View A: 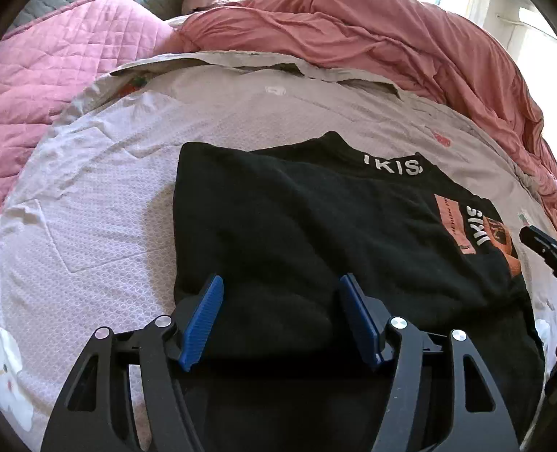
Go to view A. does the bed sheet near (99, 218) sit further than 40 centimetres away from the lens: No
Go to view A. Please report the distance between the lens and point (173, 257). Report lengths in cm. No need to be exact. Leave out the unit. 14
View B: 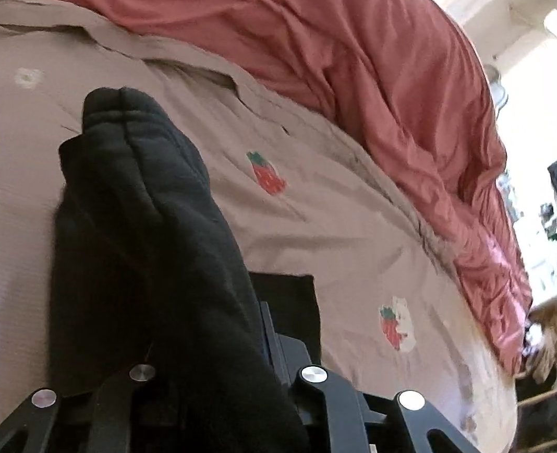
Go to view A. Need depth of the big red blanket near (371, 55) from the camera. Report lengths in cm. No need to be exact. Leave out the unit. 38
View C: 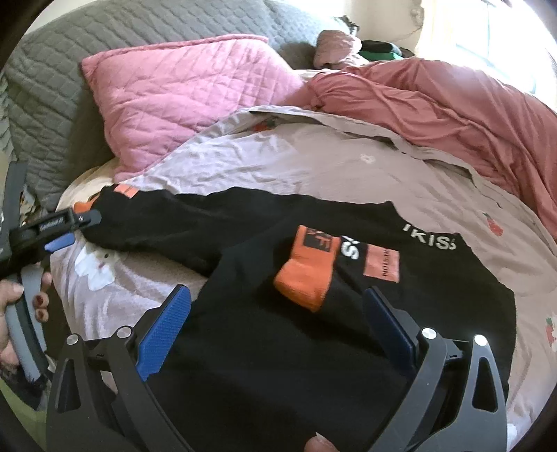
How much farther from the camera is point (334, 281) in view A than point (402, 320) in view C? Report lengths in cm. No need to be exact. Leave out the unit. 4
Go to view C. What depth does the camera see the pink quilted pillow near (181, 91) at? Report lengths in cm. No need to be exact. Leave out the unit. 42
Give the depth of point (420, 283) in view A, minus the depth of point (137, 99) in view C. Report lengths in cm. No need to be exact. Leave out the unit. -23
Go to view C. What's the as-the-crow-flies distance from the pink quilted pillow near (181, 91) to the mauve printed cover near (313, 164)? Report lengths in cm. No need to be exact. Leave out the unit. 39
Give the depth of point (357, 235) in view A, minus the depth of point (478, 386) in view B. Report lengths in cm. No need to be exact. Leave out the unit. -48
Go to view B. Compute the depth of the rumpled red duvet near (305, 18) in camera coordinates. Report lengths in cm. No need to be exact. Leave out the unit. 45
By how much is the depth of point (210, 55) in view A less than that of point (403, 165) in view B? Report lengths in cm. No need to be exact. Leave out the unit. 32
